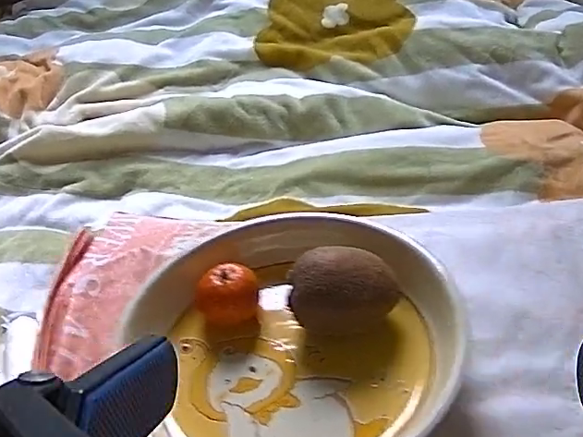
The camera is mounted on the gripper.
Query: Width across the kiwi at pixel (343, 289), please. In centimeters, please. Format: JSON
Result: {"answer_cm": 6.1}
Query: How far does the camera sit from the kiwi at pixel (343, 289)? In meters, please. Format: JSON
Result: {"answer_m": 0.378}
